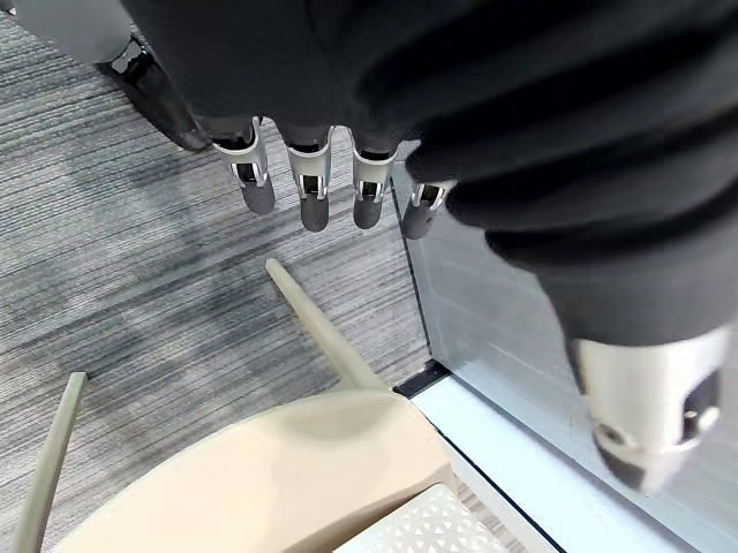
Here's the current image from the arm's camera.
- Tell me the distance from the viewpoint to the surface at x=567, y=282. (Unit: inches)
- 2.7 inches
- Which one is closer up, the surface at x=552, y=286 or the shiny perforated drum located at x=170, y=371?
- Not visible
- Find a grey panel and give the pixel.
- x=509, y=333
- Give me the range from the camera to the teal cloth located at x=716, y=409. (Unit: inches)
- Not in this picture
